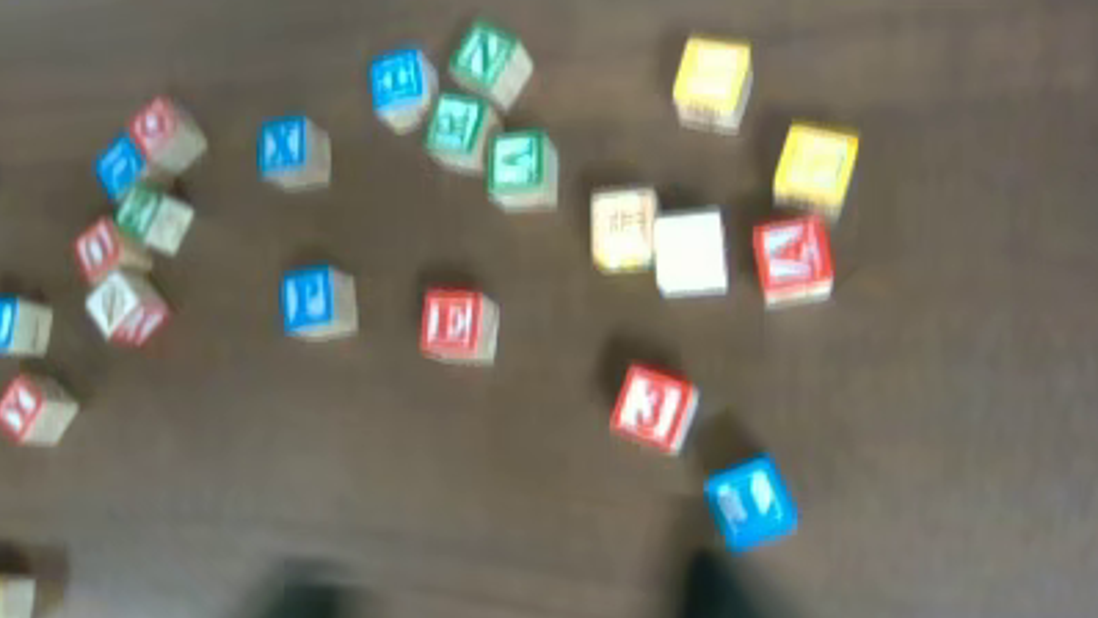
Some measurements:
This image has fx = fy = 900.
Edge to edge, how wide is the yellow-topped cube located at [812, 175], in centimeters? 3.1 cm, roughly.
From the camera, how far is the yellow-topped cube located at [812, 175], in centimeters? 40.7 cm.
